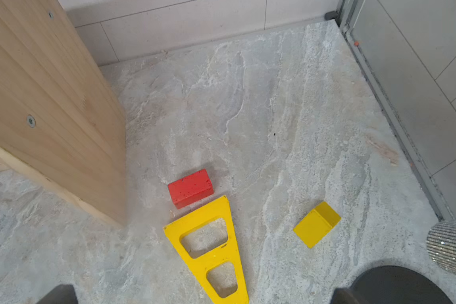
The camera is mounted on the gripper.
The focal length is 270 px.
<question>With the gripper held fixed, is a leftward move what the small yellow block @ 316,224 needs to line up with it?</question>
<answer>yes</answer>
<question>In image coordinates, is the yellow triangular block @ 206,256 located right or left of the small yellow block @ 316,224?</question>
<answer>left</answer>
<question>With the red block @ 190,188 as the goal, is the required motion of the small yellow block @ 316,224 to the left or to the right in the image?</question>
<answer>left</answer>
<question>In screen terms, is the red block @ 190,188 up or down from the yellow triangular block @ 206,256?</question>
<answer>up</answer>
